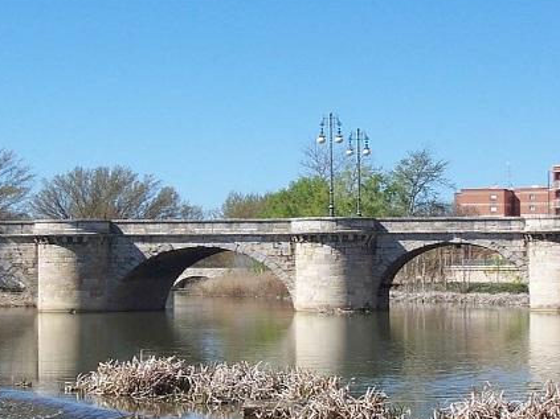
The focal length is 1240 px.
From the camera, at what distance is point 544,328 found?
36.9m

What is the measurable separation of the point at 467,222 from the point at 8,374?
25.9 metres

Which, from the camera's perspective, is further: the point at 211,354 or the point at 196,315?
the point at 196,315

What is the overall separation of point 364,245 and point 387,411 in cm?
3093

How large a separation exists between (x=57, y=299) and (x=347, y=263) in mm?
11326

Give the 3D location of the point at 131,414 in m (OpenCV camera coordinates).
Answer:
(-1.85, 2.56, 15.46)

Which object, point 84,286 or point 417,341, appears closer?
point 417,341

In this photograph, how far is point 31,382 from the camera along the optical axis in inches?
874

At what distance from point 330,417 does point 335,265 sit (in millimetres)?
31440

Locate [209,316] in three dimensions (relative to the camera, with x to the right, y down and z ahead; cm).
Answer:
(-277, 423, 4899)

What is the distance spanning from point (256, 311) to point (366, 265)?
329 inches

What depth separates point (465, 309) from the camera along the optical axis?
5018 centimetres

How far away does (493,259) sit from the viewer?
236ft

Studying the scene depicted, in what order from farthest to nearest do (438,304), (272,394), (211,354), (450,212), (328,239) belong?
(450,212) → (438,304) → (328,239) → (211,354) → (272,394)

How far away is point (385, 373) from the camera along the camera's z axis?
23.8 meters

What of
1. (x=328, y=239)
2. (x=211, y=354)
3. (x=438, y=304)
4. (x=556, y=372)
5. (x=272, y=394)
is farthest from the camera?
(x=438, y=304)

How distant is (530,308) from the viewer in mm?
46441

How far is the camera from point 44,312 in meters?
47.9

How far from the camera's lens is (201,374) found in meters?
17.7

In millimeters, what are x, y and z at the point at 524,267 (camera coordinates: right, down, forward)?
(9138, 2175, 46417)

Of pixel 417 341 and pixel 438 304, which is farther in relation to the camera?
pixel 438 304

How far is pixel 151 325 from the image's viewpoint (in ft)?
136

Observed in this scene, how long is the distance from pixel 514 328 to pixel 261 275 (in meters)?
29.4
